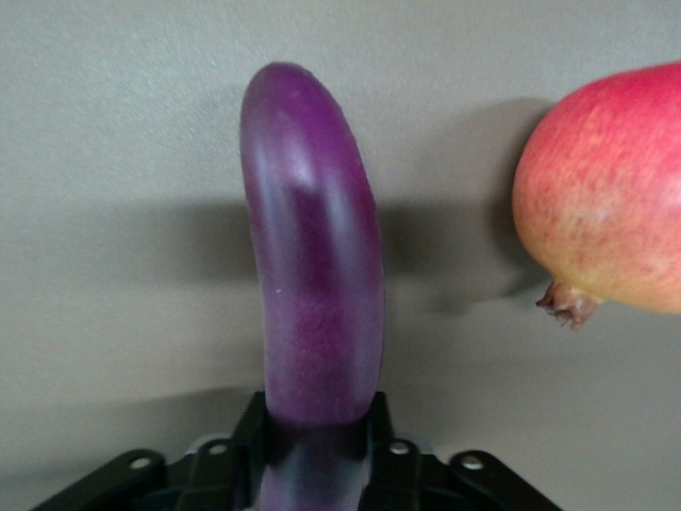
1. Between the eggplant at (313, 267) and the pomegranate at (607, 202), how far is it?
Somewhere around 0.083 m.
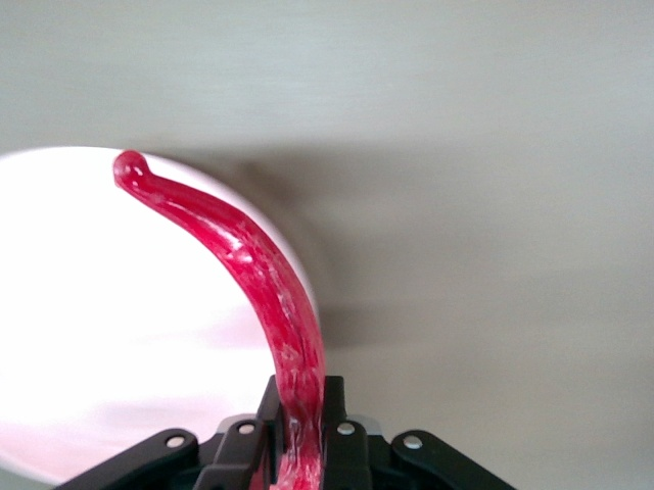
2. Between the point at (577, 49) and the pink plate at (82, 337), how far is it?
Somewhere around 0.307 m.
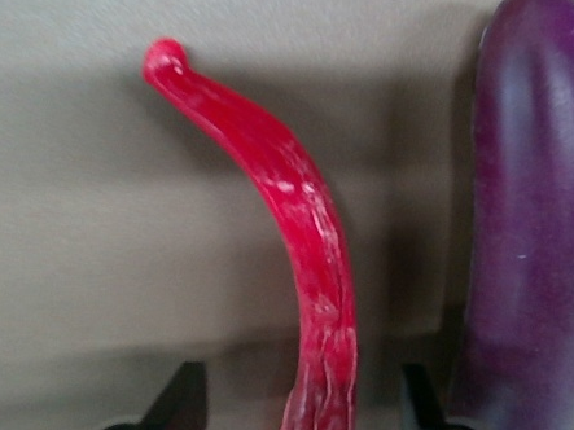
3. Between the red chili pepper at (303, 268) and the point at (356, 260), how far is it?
Somewhere around 0.023 m.
